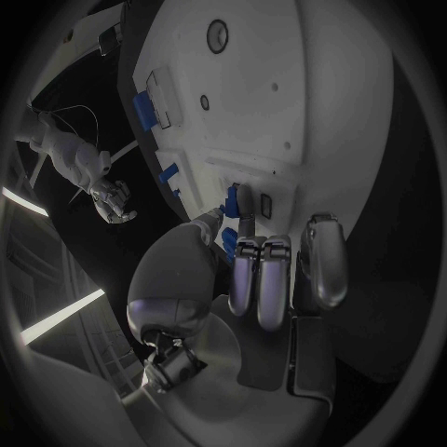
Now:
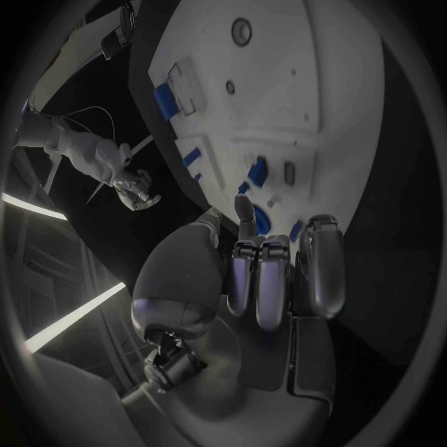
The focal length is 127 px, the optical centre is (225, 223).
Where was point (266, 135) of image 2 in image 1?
[243, 159]
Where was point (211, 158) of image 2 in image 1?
[189, 176]
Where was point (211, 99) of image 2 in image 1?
[188, 113]
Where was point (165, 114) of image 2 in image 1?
[144, 123]
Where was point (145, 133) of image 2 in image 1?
[133, 136]
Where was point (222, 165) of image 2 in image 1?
[199, 184]
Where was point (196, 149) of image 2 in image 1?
[174, 164]
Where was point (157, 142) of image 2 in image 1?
[142, 148]
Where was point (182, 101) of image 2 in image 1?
[159, 112]
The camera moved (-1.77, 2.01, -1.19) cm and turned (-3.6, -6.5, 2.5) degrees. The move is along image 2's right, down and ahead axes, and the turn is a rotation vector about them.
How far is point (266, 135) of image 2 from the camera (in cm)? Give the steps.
In image 1: (243, 159)
Lens distortion: too large to triangulate
Depth ~ 12.3 cm
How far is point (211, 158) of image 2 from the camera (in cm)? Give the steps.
In image 1: (189, 176)
Lens distortion: too large to triangulate
Depth ~ 22.8 cm
